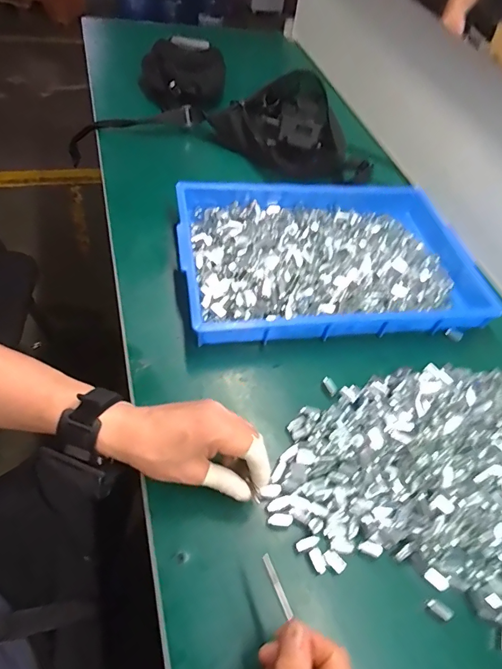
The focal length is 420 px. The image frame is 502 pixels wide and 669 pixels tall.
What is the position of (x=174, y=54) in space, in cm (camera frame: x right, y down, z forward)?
(-15.9, -58.3, 90.9)

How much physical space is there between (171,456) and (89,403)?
0.270ft

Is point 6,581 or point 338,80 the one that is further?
point 338,80

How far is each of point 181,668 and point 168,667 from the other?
0.034 feet

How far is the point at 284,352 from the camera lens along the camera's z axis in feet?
1.764

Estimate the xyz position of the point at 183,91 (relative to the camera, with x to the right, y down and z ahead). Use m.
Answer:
(-0.132, -0.476, 0.852)

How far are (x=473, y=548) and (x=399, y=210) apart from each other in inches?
20.86

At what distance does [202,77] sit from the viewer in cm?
91.1

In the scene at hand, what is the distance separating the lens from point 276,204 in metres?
0.688

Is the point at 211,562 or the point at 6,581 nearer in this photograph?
the point at 211,562

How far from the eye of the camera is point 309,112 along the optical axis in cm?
76.1

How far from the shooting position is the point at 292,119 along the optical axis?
0.744 metres

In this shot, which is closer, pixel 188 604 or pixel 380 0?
pixel 188 604

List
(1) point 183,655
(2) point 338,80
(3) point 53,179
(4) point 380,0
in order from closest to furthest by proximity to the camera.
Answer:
(1) point 183,655 < (4) point 380,0 < (2) point 338,80 < (3) point 53,179

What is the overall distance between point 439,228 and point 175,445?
571 mm

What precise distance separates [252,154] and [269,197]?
0.168 metres

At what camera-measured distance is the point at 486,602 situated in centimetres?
36.9

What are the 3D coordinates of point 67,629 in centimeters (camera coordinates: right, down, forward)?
(-20.1, 32.4, 44.7)

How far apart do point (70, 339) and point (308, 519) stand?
1.000 m

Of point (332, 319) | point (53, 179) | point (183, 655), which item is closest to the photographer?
point (183, 655)

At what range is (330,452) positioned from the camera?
437 millimetres

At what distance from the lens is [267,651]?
306mm

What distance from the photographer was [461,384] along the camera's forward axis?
497mm
